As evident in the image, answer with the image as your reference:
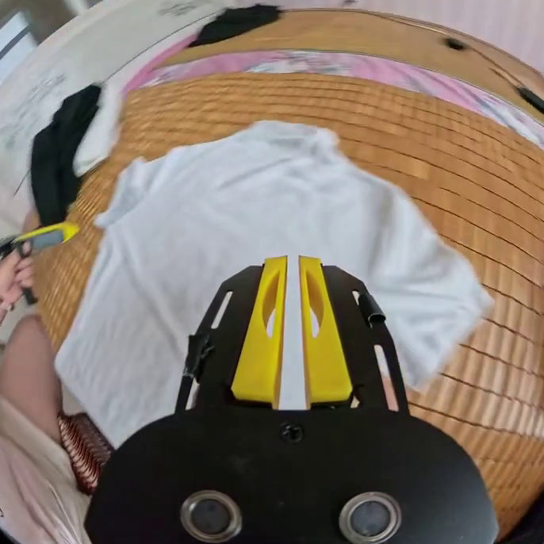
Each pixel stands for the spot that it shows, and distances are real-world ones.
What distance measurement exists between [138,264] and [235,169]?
218mm

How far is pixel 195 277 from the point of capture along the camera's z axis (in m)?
0.292

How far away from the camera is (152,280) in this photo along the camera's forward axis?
30.6 cm

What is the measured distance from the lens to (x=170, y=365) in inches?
10.30

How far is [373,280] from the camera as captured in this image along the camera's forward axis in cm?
23.5

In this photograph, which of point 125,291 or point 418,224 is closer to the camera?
point 418,224

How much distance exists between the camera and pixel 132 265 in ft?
1.066

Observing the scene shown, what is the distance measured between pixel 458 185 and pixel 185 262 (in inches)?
16.43

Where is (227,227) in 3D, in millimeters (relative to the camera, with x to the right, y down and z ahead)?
(-64, -61, 306)

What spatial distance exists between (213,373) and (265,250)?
222 millimetres

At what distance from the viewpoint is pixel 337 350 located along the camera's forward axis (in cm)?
6.9

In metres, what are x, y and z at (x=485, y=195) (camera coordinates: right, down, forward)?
(0.320, -0.112, 0.223)

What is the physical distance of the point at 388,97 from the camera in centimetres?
32.5

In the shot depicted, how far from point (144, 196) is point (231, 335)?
1.350 ft

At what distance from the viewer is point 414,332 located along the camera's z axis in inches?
8.06

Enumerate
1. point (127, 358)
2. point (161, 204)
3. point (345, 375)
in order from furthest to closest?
point (161, 204)
point (127, 358)
point (345, 375)

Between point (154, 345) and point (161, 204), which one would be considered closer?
point (154, 345)

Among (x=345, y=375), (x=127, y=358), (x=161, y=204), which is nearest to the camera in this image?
(x=345, y=375)

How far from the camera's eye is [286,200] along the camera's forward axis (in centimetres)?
29.7

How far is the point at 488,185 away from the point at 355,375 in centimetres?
38.7

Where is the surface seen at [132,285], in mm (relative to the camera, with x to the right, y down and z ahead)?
(-219, 22, 313)

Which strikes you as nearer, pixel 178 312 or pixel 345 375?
pixel 345 375

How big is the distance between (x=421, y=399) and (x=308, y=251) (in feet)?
0.704
